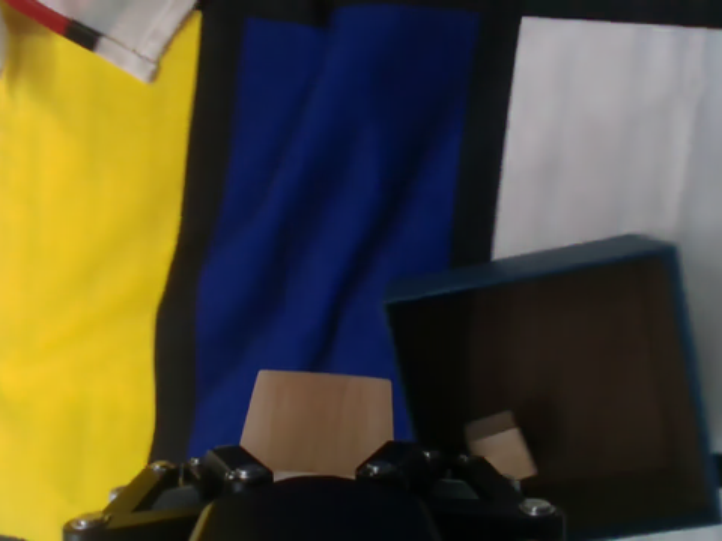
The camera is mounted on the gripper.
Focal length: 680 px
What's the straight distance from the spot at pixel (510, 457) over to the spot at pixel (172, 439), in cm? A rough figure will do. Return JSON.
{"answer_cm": 21}
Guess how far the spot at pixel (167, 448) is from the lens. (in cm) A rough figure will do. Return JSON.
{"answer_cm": 43}
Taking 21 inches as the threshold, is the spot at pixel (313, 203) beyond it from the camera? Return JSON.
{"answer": false}
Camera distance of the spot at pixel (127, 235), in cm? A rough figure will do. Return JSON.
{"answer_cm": 42}
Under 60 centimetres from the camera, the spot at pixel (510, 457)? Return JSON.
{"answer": true}
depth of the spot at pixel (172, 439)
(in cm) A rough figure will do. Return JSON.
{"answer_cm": 43}
